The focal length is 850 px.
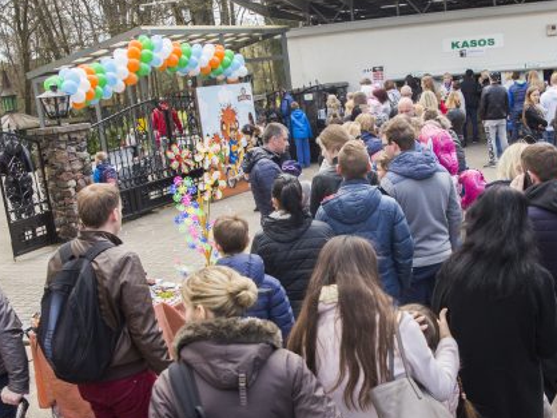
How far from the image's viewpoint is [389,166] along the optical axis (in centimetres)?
614

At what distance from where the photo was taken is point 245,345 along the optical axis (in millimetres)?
2660

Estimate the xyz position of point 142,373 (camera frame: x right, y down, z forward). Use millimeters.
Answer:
(-700, 853, 4453)

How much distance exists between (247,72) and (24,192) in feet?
23.3

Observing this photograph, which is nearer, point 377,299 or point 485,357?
point 377,299

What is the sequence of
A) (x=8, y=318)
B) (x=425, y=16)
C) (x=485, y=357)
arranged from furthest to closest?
(x=425, y=16) → (x=8, y=318) → (x=485, y=357)

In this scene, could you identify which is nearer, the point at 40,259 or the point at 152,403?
the point at 152,403

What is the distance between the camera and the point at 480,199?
3.59m

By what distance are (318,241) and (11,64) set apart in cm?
3627

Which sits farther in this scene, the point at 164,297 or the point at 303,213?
the point at 164,297

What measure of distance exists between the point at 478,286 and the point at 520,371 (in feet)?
1.33

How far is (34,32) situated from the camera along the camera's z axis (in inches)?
1408

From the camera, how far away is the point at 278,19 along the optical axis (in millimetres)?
26724

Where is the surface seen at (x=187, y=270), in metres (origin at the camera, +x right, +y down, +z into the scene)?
(-0.63, 0.44, 6.06)

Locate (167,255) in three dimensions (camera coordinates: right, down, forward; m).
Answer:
(-1.56, 0.68, 12.35)

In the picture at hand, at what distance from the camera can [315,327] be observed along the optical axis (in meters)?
3.04

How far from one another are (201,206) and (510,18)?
17493mm

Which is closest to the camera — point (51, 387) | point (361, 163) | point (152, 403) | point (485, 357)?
point (152, 403)

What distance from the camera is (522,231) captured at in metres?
3.54

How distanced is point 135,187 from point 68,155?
8.62 ft

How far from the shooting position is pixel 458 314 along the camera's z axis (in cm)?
355

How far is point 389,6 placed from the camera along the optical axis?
25.0 metres

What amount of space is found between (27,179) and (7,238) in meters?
2.51
